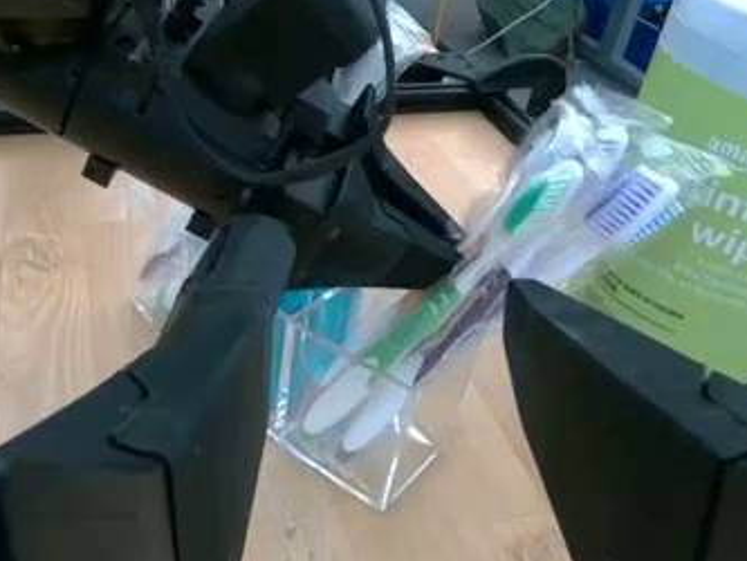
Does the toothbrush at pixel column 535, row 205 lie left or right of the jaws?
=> right
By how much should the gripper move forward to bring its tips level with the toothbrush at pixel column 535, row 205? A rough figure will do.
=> approx. 13 cm
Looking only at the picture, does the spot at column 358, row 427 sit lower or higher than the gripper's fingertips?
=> lower
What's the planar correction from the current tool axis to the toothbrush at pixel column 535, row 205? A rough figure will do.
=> right by 6 cm; down by 4 cm
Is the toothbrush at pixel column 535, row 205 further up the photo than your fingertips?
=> yes
